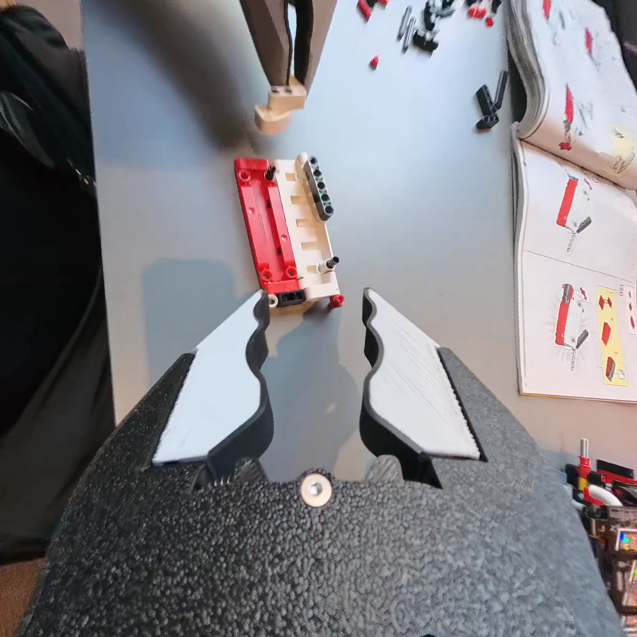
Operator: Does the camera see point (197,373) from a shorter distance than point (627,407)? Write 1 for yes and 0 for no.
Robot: 1
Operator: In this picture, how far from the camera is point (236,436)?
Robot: Roughly 65mm.
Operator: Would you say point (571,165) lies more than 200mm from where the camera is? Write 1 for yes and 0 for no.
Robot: 1
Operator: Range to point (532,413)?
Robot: Roughly 236mm.
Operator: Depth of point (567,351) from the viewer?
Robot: Roughly 258mm.
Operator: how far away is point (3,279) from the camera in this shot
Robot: Roughly 123mm.
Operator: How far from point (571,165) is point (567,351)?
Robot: Roughly 203mm.
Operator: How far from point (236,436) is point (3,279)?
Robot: Roughly 145mm.
